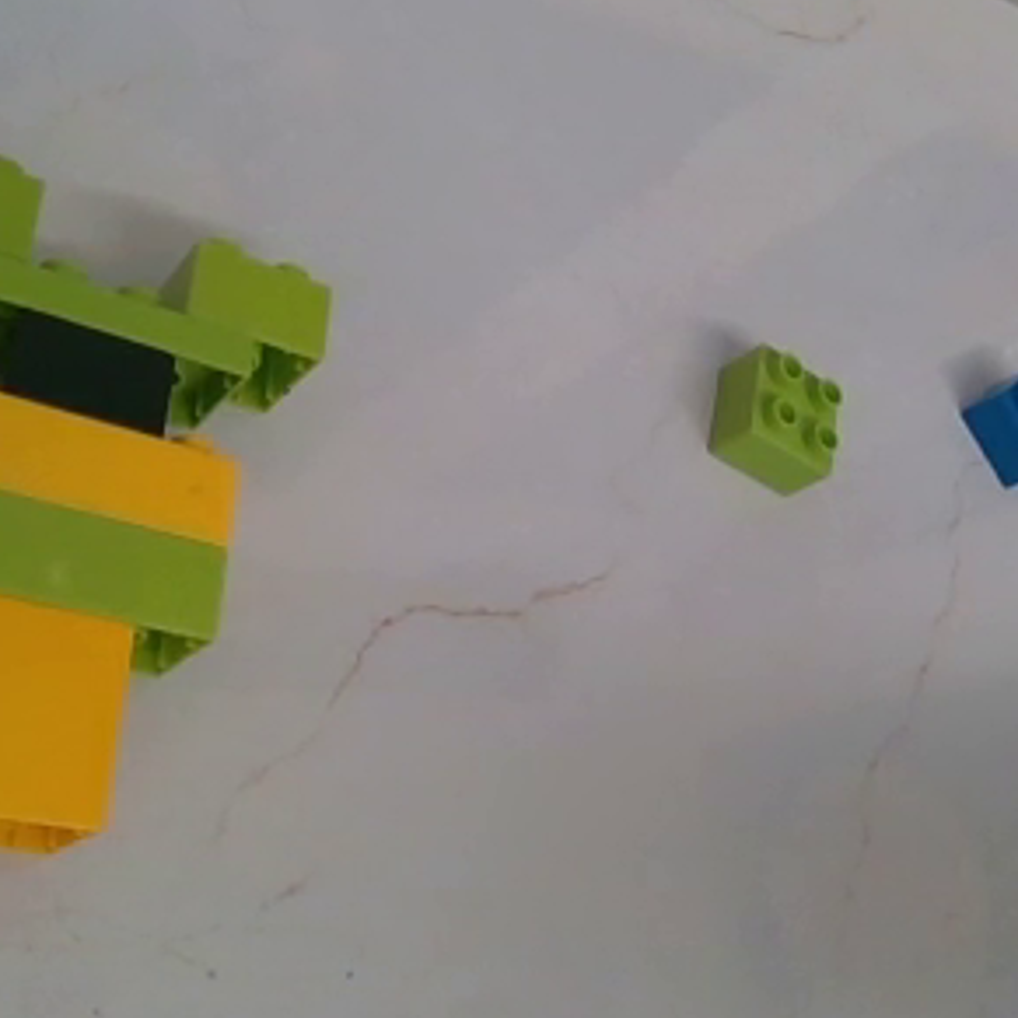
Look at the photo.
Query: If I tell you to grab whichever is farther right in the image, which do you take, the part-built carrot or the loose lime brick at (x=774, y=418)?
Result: the loose lime brick
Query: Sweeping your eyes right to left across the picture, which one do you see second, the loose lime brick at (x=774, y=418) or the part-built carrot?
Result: the part-built carrot
